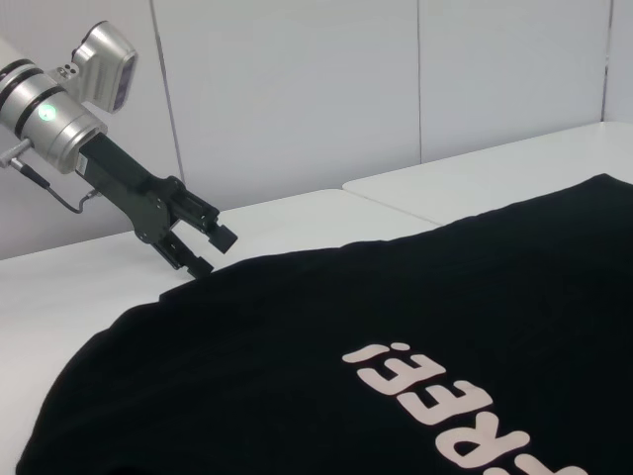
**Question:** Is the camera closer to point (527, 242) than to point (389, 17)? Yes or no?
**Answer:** yes

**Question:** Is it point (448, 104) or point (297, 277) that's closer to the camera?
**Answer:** point (297, 277)

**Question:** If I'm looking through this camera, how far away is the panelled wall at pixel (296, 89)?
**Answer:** roughly 0.863 m

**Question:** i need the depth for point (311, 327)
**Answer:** roughly 0.460 m

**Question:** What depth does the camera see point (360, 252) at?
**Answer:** roughly 0.601 m

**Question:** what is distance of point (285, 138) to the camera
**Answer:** roughly 0.876 m

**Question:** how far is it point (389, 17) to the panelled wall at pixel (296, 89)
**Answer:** roughly 0.180 m

